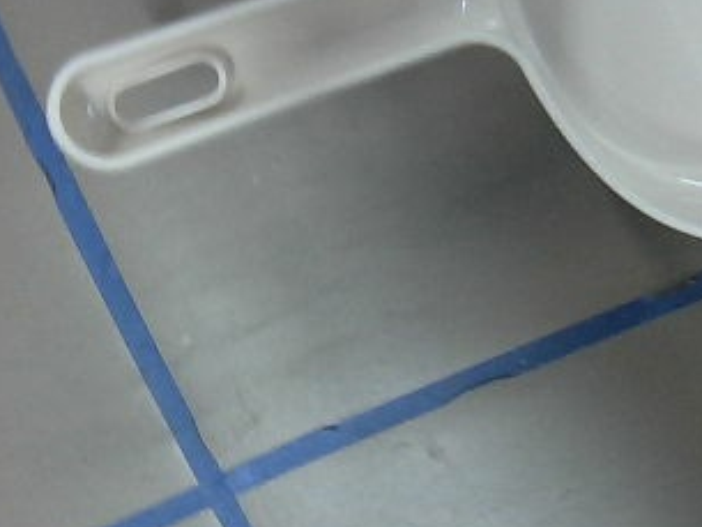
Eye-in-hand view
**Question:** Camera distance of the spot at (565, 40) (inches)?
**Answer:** 14.4

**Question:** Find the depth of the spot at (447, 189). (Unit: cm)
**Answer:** 37.8

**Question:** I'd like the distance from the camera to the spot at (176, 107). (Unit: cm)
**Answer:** 30.9

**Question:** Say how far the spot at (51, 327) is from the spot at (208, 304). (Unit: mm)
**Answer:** 58

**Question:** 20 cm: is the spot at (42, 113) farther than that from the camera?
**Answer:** yes

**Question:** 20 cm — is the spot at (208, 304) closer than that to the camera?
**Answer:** no

